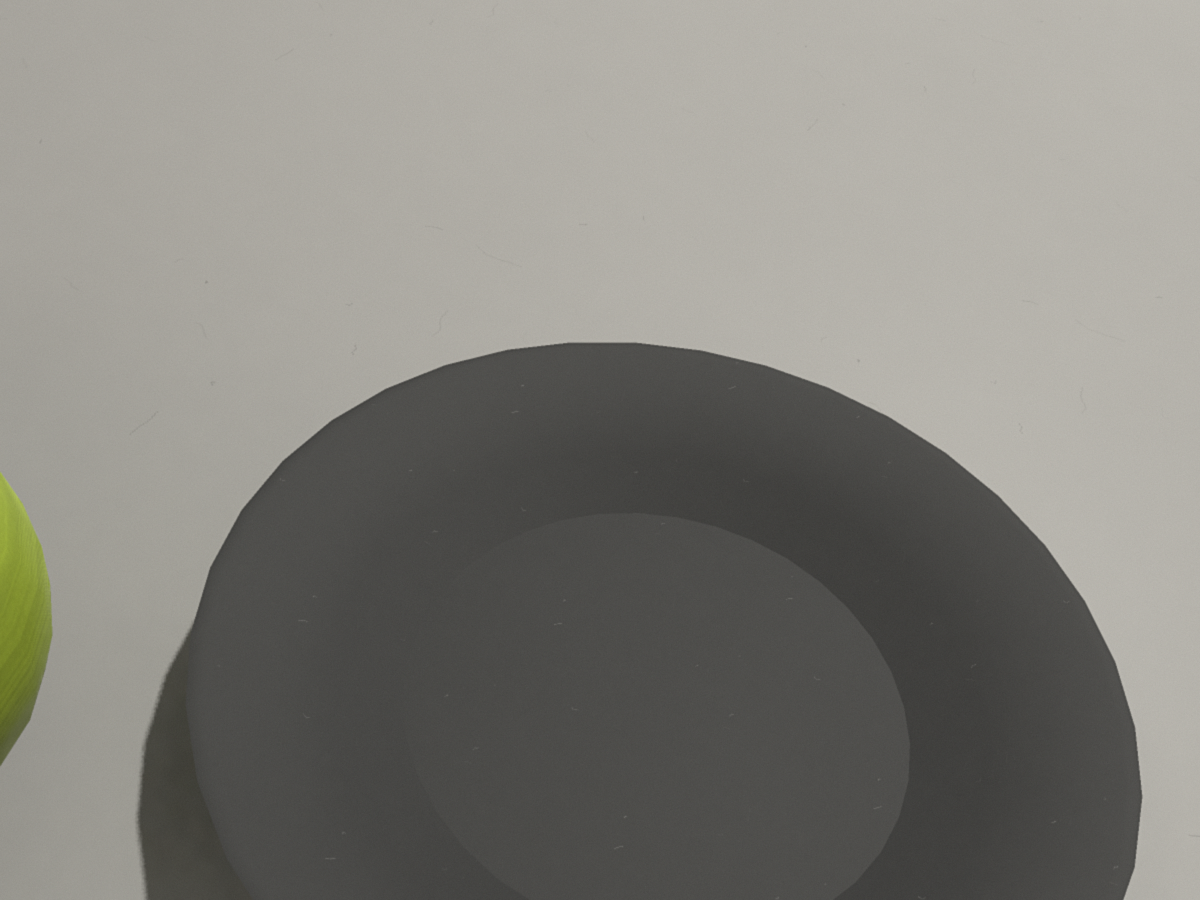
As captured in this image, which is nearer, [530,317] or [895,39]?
[530,317]

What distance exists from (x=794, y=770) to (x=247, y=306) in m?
0.18

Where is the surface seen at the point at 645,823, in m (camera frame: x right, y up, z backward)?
(0.008, -0.068, -0.252)

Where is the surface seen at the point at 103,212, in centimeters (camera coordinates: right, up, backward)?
(-13.1, 6.3, -36.4)

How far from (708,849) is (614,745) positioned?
2.7cm

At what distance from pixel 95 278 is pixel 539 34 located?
18.6cm

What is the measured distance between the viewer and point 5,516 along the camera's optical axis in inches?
8.56

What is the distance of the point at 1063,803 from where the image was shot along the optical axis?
252mm

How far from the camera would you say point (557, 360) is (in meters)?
0.32

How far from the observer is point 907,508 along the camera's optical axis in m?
0.30

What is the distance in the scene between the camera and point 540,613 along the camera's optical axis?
0.28 metres

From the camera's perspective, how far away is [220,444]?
1.018 feet

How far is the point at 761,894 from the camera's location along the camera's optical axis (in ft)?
0.80

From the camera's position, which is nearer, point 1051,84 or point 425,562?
point 425,562

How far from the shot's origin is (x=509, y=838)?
24.6 centimetres

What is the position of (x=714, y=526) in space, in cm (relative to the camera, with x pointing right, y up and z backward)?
(2.5, -1.7, -30.7)

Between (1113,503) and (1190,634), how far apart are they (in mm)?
40

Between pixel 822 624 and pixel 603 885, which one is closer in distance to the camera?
pixel 603 885

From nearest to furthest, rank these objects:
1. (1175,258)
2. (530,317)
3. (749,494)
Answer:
(749,494) < (530,317) < (1175,258)

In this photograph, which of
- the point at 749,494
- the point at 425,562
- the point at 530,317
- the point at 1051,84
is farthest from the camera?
the point at 1051,84

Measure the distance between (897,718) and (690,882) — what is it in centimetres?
5.8

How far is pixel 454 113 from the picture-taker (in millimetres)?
422

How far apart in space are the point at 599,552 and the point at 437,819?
7.3cm
